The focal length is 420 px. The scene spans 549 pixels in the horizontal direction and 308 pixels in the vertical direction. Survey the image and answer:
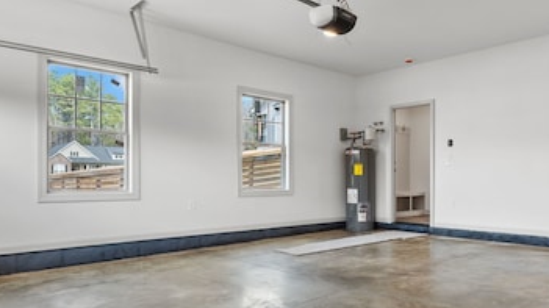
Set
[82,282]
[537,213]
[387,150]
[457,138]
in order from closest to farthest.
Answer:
1. [82,282]
2. [537,213]
3. [457,138]
4. [387,150]

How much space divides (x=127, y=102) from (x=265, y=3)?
2.23 m

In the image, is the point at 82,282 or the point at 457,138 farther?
the point at 457,138

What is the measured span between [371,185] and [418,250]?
2.47 meters

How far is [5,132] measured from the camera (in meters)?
4.99

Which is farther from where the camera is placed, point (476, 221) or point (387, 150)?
point (387, 150)

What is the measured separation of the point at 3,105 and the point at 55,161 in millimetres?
773

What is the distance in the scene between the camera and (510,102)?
5.92 metres

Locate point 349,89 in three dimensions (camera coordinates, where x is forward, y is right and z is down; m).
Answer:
(8.32, 1.57, -1.28)

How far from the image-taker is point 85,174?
5590mm

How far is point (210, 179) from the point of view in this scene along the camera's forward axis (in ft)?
21.0

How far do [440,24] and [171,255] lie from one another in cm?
474

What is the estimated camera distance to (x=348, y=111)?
8.28 m

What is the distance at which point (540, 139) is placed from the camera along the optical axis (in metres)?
5.54

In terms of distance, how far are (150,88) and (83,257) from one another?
89.9 inches

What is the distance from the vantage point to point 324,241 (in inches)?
254

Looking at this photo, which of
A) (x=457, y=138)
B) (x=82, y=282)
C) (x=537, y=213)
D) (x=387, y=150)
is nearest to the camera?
(x=82, y=282)

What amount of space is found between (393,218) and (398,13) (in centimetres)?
402

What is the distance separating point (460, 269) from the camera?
4238mm

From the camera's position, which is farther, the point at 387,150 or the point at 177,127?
the point at 387,150

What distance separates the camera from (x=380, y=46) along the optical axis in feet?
21.0

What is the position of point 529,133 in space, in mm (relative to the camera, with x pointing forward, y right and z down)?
(5673, 3805, -309)

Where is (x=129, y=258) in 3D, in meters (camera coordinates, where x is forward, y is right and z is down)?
(5.64, -1.80, 1.36)
